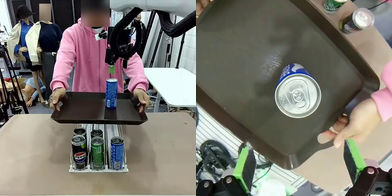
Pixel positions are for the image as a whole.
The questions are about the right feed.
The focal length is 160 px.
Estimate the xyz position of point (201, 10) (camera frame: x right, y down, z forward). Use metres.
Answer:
(-0.181, -0.166, 0.238)

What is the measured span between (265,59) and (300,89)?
115 mm

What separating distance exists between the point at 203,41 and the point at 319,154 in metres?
0.536

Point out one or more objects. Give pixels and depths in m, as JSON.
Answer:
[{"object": "tray", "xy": [223, 47], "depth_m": 0.290}]

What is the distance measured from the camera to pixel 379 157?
60.5 cm

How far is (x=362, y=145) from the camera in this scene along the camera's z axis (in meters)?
0.584

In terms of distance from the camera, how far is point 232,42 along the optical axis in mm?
288

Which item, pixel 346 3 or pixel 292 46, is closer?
pixel 292 46

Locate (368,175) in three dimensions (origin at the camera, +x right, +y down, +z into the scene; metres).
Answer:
(0.046, 0.049, 0.084)

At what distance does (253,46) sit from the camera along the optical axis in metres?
0.293

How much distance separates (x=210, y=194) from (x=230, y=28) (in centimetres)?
28.9

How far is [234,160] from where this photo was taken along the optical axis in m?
0.754

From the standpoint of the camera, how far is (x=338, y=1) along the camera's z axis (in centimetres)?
32.4

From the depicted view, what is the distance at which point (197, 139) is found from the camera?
0.735 m

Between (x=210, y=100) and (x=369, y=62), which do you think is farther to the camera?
(x=369, y=62)

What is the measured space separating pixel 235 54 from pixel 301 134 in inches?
8.91

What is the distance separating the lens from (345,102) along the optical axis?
1.123ft
